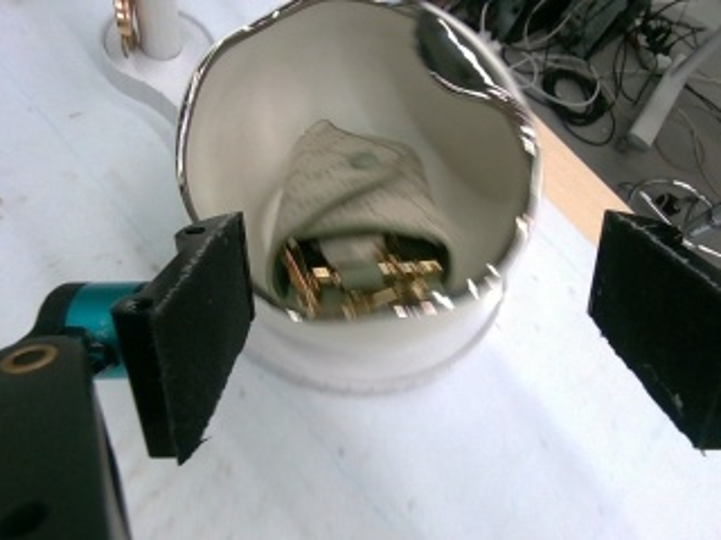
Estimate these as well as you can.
Does this frame include the bowl? Reply YES or NO.
Answer: YES
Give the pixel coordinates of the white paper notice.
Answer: Not in the image
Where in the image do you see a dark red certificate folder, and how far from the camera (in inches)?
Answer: Not in this picture
